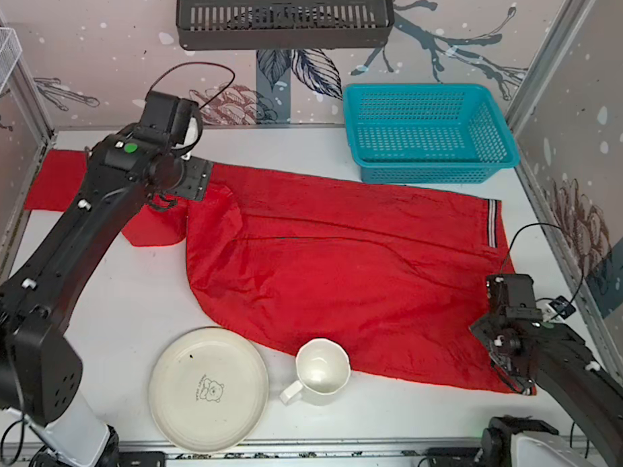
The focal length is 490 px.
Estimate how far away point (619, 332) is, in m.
0.920
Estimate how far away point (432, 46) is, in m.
1.123
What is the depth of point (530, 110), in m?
1.205
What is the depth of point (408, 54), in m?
1.140
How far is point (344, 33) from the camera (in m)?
1.092
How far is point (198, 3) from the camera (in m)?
0.976
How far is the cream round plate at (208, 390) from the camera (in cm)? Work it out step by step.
True span ≈ 20.7 cm
Opposite edges: (154, 363), (263, 417)
Apparent span = sqrt((263 - 154)^2 + (417 - 363)^2) = 122 px
Distance from the camera = focal length * true span / apparent span = 490 * 20.7 / 122 = 83.1 cm
